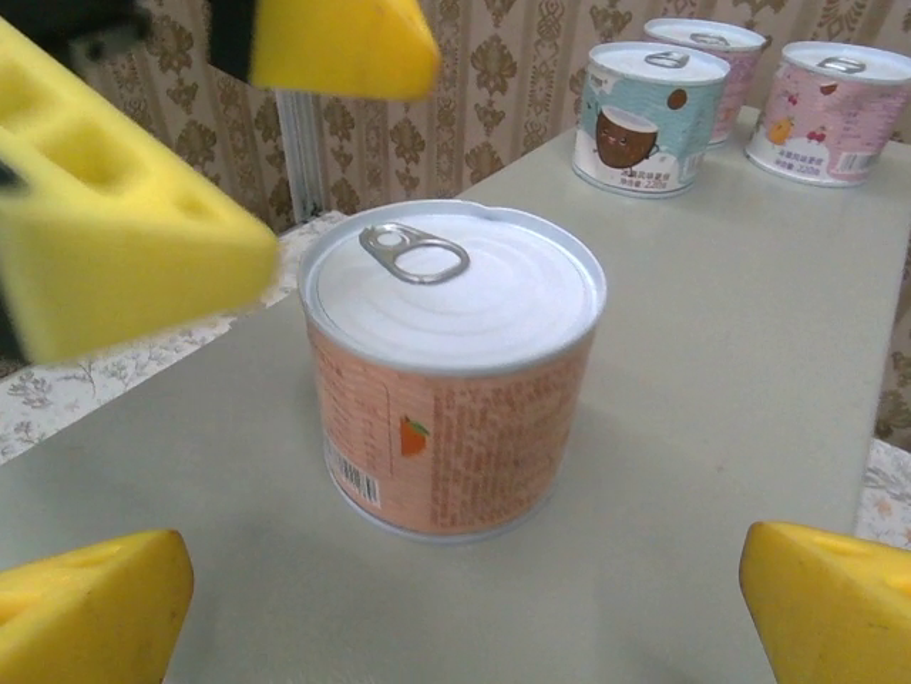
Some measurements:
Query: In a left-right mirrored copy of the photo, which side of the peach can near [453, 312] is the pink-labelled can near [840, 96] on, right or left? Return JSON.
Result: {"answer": "left"}
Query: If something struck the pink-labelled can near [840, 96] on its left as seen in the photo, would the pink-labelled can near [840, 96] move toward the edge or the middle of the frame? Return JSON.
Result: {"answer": "the edge"}
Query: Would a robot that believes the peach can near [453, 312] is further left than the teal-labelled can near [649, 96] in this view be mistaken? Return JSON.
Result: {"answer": "no"}
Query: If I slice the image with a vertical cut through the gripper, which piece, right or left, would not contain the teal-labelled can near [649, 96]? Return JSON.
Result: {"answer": "left"}
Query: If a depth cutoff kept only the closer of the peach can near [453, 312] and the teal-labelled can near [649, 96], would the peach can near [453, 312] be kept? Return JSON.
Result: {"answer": "yes"}
